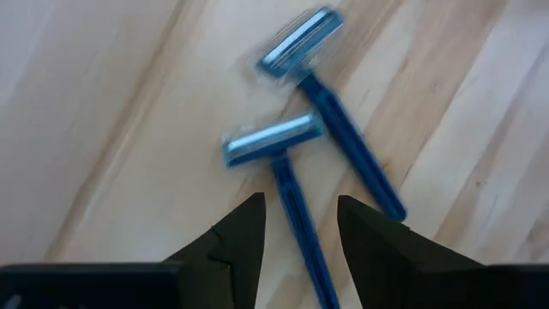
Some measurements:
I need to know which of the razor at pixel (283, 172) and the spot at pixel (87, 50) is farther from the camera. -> the razor at pixel (283, 172)
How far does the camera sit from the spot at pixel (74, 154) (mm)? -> 103 mm
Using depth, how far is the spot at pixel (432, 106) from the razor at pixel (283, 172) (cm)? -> 9.6 cm
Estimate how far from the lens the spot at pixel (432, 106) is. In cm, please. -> 15.4 cm
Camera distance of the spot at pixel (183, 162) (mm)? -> 117 mm
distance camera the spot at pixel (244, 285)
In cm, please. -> 7.1 cm
